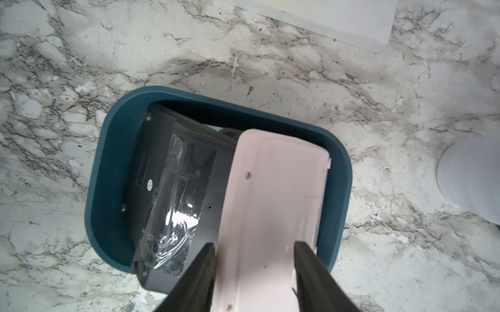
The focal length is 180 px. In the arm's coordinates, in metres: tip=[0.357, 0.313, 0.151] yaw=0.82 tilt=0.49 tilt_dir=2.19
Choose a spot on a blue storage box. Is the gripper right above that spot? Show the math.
Blue storage box: pixel (112, 243)
Where the gripper would land: (250, 247)
Offset right in the image ≈ -0.125 m
Offset up in the image ≈ -0.027 m (as if seen from straight overhead; perspective puts the point's pixel above the landing spot)
Image right, in the arm's axes = (cos(yaw), sin(yaw)) = (cos(0.82), sin(0.82)) = (0.682, 0.731)
Image up, in the arm's axes = (-sin(yaw), cos(yaw)) = (-0.731, 0.682)
Move = offset right · image right + offset up · image up = -0.125 · (0.682, 0.731) + (-0.027) · (-0.731, 0.682) = (-0.066, -0.110) m
Target = tip + move = (0.357, 0.313) + (-0.066, -0.110) = (0.291, 0.203) m
Length of the move = √((-0.066)² + (-0.110)²) = 0.128 m
Lined up (within 0.02 m)? 0.128 ≥ 0.02, so no
